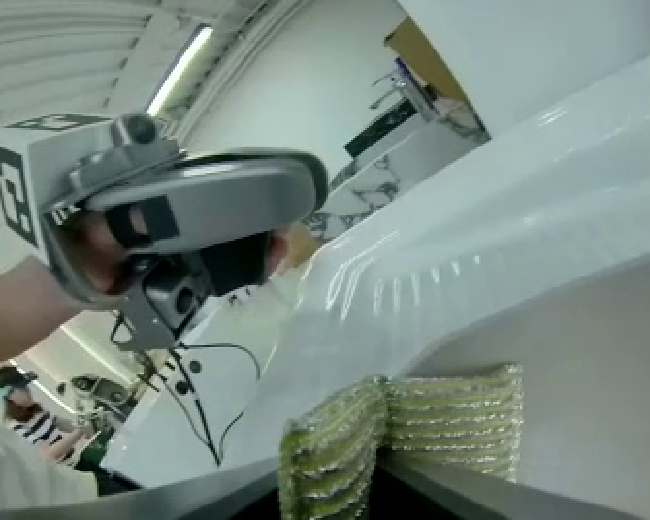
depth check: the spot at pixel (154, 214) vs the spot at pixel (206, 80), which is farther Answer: spot at pixel (206, 80)
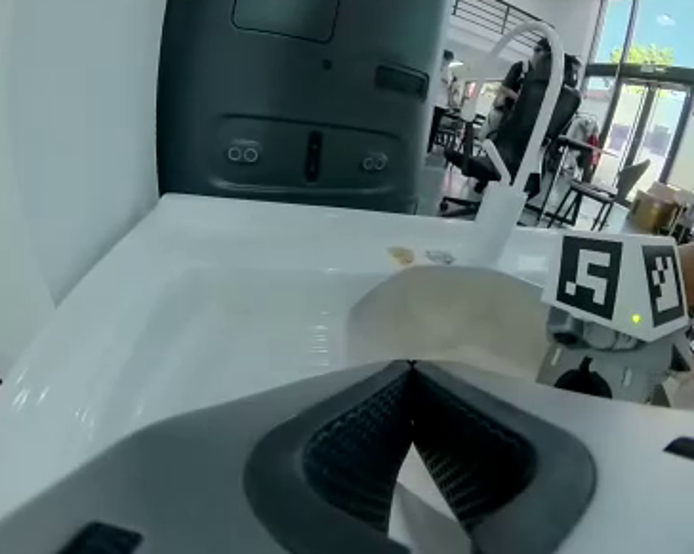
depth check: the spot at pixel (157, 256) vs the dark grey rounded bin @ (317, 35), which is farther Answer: dark grey rounded bin @ (317, 35)
